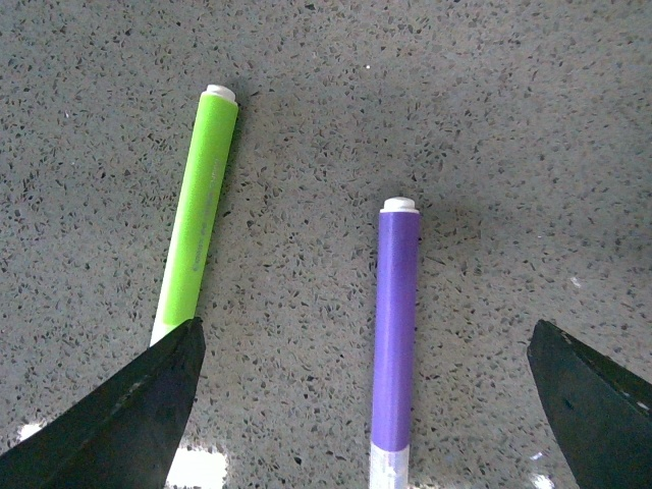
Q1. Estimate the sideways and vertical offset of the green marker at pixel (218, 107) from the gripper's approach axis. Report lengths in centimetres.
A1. You'd move 5.2 cm to the left and 3.8 cm up.

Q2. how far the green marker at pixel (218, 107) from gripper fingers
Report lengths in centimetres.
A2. That's about 11.2 cm.

